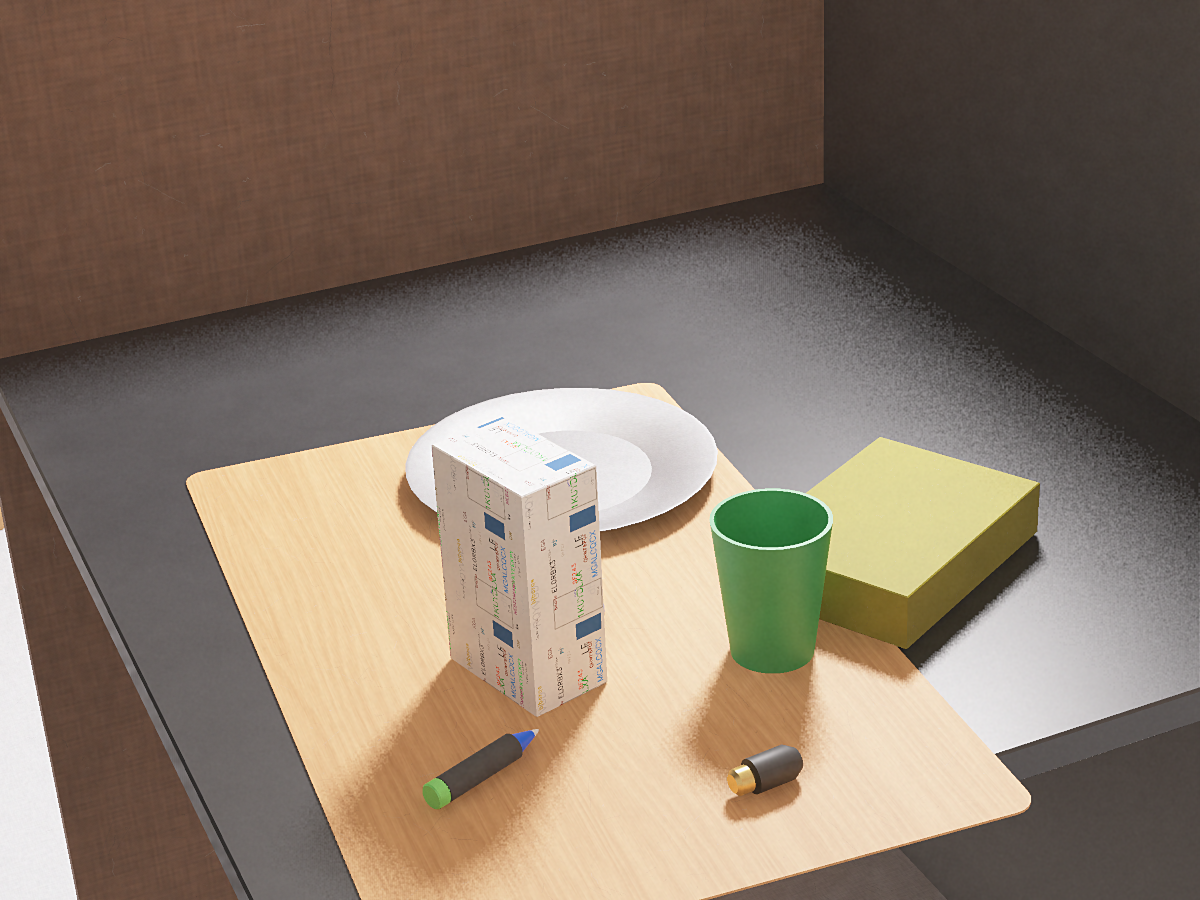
camera proximity the spot at pixel 383,59 vs the cup at 771,579 ... cup at 771,579
depth of the box at 915,536 (feet) ... 5
the spot at pixel 599,752 compared to the spot at pixel 583,454, nearer ... spot at pixel 599,752
distance camera to the marker at 476,768 (feet) ... 5
lens-to-spot at pixel 887,493 distance (feet) ... 5
the spot at pixel 357,625 depth from viewpoint (feet) ... 5
lens-to-spot at pixel 745,658 distance (feet) ... 5
the spot at pixel 361,664 camera distance (feet) ... 5
